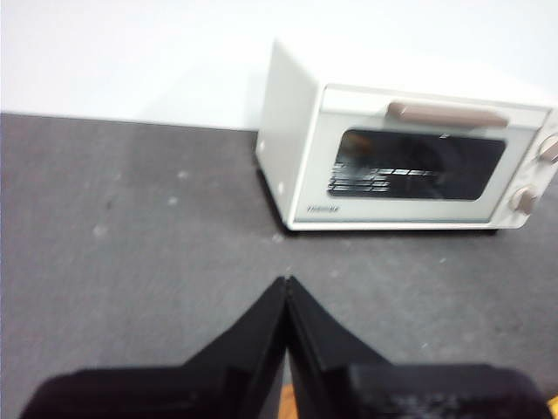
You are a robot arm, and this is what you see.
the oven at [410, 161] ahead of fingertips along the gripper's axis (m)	0.35
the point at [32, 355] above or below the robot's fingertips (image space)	below
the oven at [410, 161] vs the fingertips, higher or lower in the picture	higher
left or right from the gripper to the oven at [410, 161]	right
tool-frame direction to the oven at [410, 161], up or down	down
